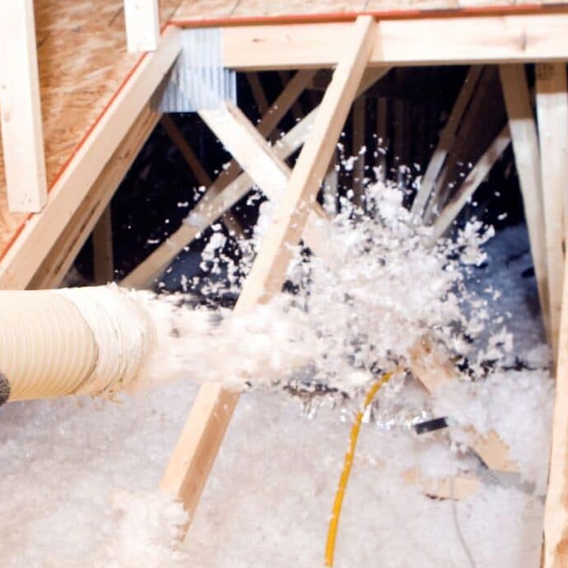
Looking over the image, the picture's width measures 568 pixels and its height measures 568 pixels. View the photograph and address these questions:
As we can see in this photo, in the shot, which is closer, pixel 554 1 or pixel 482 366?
pixel 554 1

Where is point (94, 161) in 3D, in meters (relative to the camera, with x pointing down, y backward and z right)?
(-0.34, -2.14, -0.52)

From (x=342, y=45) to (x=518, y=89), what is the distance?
77 centimetres

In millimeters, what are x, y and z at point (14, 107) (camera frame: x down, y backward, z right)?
(-431, -1899, -659)

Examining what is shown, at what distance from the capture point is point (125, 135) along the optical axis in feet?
7.63

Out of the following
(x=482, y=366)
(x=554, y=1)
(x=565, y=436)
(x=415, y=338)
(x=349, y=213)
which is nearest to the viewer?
(x=565, y=436)

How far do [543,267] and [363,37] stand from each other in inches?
41.0

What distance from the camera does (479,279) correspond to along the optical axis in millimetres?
4988

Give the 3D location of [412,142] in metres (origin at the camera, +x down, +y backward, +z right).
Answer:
(-1.06, -5.92, 0.97)

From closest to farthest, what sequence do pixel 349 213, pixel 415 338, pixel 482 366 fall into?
pixel 415 338
pixel 482 366
pixel 349 213

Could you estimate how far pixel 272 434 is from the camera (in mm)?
2924

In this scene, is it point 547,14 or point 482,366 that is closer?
point 547,14

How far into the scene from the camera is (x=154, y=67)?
240 centimetres

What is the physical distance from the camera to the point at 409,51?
235 cm

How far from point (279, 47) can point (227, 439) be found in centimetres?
139

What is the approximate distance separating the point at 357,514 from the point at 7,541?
112cm

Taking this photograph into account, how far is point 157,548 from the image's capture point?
1.23 m

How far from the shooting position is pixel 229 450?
9.19ft

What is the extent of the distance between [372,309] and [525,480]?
80cm

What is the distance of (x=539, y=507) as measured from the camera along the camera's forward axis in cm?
264

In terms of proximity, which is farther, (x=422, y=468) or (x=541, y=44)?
(x=422, y=468)

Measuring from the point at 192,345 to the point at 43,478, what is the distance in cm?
145

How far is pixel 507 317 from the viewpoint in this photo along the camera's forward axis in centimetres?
434
